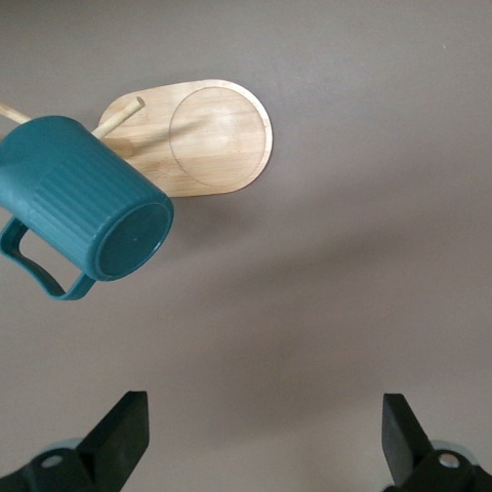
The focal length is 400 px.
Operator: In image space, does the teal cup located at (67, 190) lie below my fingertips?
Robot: no
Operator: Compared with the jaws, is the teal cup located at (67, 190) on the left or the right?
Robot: left
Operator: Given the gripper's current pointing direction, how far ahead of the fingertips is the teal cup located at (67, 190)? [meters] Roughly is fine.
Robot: 0.10
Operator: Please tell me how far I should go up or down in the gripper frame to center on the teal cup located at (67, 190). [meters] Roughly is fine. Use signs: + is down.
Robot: -0.09
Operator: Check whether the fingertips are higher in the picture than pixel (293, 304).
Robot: no
